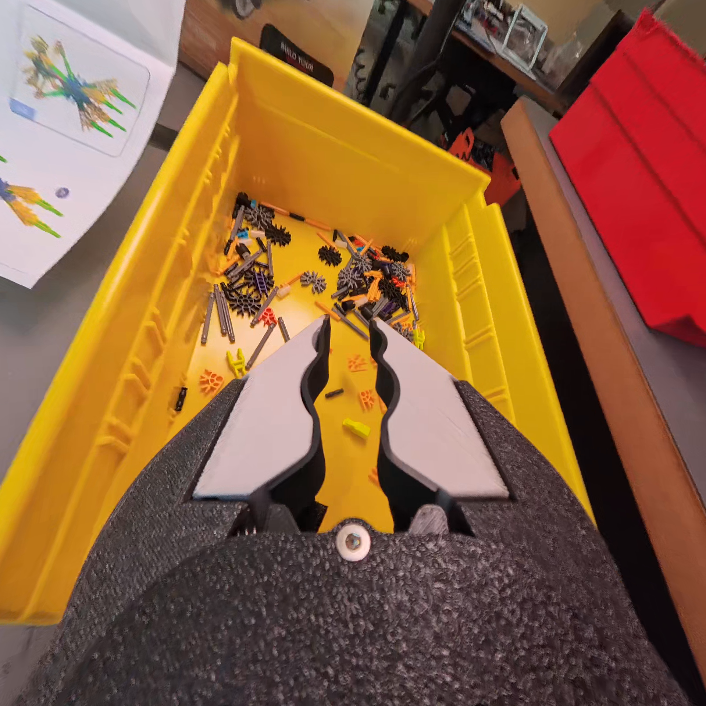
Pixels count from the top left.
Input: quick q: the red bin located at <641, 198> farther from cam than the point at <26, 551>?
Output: Yes.
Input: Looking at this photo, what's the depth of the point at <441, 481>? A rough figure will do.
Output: 7 centimeters.
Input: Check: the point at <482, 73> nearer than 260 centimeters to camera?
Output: Yes.
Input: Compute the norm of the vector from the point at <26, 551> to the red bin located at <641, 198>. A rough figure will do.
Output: 41 centimeters.
